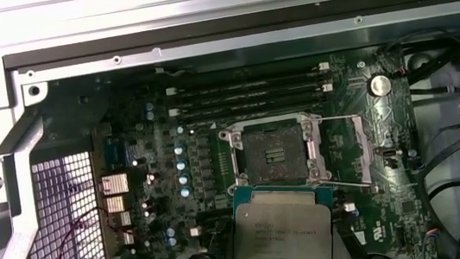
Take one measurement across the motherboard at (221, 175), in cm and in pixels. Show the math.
Actual size ≈ 30.4 cm
Opposite edges: (101, 186), (420, 158)
Size in the image = sqrt((420 - 101)^2 + (186 - 158)^2) = 320 px
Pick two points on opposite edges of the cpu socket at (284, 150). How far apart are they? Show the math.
Actual size ≈ 8.6 cm
Opposite edges: (231, 159), (319, 145)
Size in the image = sqrt((319 - 231)^2 + (159 - 145)^2) = 89 px
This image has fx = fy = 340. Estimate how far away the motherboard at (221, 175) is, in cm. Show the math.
Distance = focal length * actual size / size in the image = 340 * 30.4 / 320 = 32.3 cm
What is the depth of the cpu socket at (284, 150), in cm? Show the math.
Distance = focal length * actual size / size in the image = 340 * 8.6 / 89 = 32.9 cm
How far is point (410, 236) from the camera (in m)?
0.34
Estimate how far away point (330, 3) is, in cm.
19.1
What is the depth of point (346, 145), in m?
0.34
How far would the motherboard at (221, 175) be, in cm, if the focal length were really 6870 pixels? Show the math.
Distance = focal length * actual size / size in the image = 6870 * 30.4 / 320 = 652.6 cm
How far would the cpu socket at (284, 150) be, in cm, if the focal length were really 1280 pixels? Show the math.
Distance = focal length * actual size / size in the image = 1280 * 8.6 / 89 = 123.7 cm
